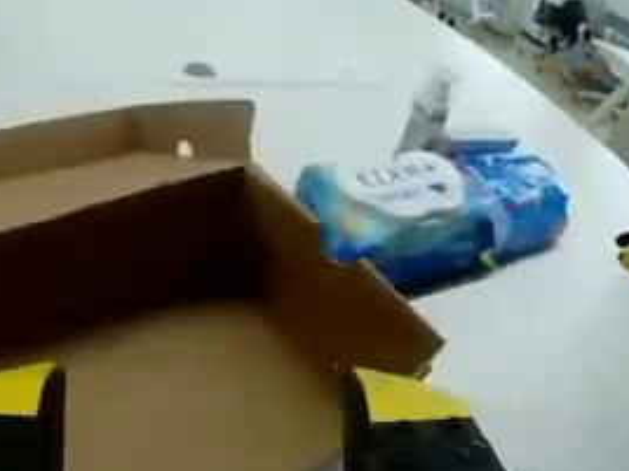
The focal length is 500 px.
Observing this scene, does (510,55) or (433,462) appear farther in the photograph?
(510,55)

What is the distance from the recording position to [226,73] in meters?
0.558

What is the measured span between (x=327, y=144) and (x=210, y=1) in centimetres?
42.2

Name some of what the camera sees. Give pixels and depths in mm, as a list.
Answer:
- open brown cardboard shoe box (123, 326): 276 mm

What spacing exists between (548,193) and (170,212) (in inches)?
14.20

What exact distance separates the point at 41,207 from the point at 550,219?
0.437m

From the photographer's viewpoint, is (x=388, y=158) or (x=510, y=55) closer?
(x=388, y=158)

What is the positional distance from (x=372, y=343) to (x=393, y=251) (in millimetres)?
99

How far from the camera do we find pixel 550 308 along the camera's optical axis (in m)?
0.417

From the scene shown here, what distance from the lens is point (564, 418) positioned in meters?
0.329

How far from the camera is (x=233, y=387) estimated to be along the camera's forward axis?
0.273m

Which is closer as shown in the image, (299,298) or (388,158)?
(299,298)

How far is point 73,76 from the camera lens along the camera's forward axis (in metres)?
0.464

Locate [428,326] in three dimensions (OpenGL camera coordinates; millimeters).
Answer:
(55, -44, -231)

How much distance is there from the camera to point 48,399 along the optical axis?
3.63 inches

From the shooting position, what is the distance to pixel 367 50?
75.5cm

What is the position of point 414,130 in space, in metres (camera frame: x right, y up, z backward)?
(0.095, 0.094, -0.450)

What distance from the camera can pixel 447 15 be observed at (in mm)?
3643
